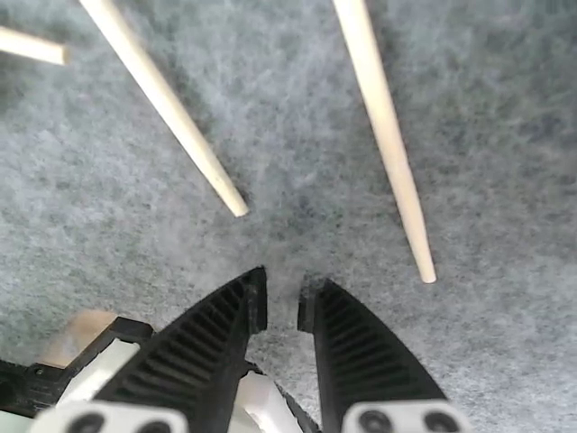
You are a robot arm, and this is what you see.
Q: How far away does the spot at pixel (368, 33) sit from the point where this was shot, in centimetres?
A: ~8 cm
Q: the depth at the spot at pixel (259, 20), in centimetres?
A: ~9 cm
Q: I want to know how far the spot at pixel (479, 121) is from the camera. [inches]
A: ~4 in
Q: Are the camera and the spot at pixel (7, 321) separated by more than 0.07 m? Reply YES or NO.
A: YES
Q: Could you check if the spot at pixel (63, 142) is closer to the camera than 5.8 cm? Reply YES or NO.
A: NO
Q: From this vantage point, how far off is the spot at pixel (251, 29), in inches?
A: ~4 in
